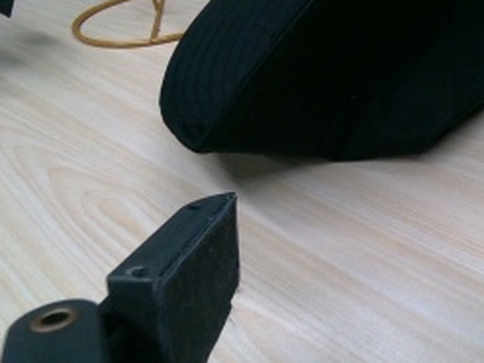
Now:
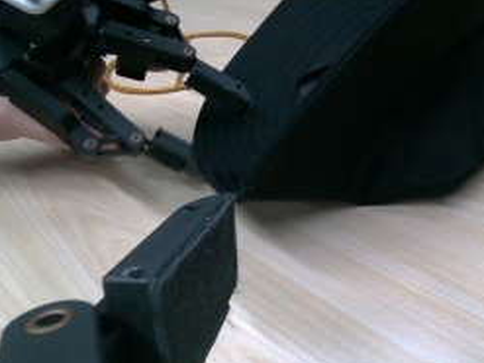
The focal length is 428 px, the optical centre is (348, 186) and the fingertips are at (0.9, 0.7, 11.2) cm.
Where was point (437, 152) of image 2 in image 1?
[420, 104]
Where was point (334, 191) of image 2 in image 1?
[308, 145]
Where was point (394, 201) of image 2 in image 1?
[372, 156]
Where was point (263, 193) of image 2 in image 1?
[231, 145]
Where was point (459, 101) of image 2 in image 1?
[442, 51]
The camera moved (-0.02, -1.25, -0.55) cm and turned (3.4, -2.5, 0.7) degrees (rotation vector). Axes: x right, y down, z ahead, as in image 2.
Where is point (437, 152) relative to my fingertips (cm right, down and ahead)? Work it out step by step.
Match in image 1: (420, 104)
Lens distortion: small
Without the rotation = (420, 104) rotated by (-3.4, 2.5, -0.7) degrees = (438, 129)
Disparity in y = 129 - 152 = -23 px
Pixels from centre = 129 - 186 = -57 px
Depth = (focal length * move down - pixels from centre * move ahead) / disparity = (428 * (-1.25) - (-57) * (-0.55)) / (-23) = (-535 - 31.35) / (-23) = -566.35 / (-23) = 24.6 cm
Right of the camera = (x - centre x) * depth / focal length = (437 - 348) * 24.6 / 428 = 5.1 cm
Down from the camera = (y - centre y) * depth / focal length = (152 - 186) * 24.6 / 428 = -2.0 cm
Offset = (right, down, depth) - fingertips = (5.1, -2.0, 24.6) - (0.9, 0.7, 11.2) = (4.2, -2.7, 13.4) cm
Between the fingers? no
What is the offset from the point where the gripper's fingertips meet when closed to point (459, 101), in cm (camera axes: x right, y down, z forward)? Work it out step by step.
Match in image 1: (442, 51)
Lens distortion: small
Without the rotation = (442, 51) rotated by (-3.4, 2.5, -0.7) degrees = (459, 76)
Disparity in y = 76 - 101 = -25 px
Pixels from centre = 76 - 186 = -110 px
Depth = (focal length * move down - pixels from centre * move ahead) / disparity = (428 * (-1.25) - (-110) * (-0.55)) / (-25) = (-535 - 60.5) / (-25) = -595.5 / (-25) = 23.8 cm
Right of the camera = (x - centre x) * depth / focal length = (459 - 348) * 23.8 / 428 = 6.2 cm
Down from the camera = (y - centre y) * depth / focal length = (101 - 186) * 23.8 / 428 = -4.7 cm
Offset = (right, down, depth) - fingertips = (6.2, -4.7, 23.8) - (0.9, 0.7, 11.2) = (5.3, -5.4, 12.6) cm
Between the fingers? no
